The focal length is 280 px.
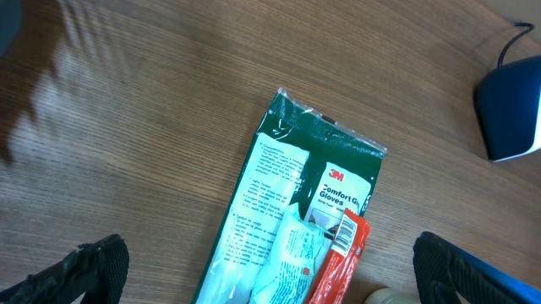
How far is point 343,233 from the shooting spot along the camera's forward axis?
0.228 m

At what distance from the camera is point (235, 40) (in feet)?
0.886

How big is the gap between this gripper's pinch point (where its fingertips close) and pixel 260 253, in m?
0.146

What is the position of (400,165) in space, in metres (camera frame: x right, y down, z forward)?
(0.148, 0.014, 0.316)

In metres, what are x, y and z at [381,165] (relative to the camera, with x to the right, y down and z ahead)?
(0.123, 0.015, 0.307)

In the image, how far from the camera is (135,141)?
9.00 inches

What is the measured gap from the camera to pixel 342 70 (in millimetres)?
308

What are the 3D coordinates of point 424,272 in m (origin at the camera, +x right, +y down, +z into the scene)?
(0.048, 0.038, 0.085)

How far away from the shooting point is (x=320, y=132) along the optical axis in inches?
10.66

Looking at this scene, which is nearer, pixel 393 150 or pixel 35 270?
pixel 35 270

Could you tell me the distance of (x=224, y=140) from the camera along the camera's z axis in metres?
0.253

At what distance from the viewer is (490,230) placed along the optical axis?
351 millimetres

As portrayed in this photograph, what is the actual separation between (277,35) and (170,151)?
162 millimetres

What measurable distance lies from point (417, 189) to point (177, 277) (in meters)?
0.271

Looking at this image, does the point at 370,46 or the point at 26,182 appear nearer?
the point at 26,182

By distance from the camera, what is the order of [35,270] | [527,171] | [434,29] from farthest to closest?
[527,171] > [434,29] > [35,270]

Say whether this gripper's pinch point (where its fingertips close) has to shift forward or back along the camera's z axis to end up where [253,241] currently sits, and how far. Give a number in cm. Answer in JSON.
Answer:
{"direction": "forward", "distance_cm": 13.7}

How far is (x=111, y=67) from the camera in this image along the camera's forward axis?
0.230 metres

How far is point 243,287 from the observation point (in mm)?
226

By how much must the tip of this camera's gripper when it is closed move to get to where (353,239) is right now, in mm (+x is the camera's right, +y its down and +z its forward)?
(69, 38, 133)

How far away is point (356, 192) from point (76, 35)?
28.6 cm

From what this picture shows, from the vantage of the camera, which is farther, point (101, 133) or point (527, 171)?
point (527, 171)

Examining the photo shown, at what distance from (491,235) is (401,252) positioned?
0.149m

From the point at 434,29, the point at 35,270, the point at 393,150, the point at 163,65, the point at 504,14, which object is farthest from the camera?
the point at 504,14

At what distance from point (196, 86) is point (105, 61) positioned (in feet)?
0.251

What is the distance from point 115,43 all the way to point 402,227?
34.0 centimetres

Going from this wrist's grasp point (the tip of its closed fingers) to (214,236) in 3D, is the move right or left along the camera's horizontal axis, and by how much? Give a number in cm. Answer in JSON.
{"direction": "left", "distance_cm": 4.9}
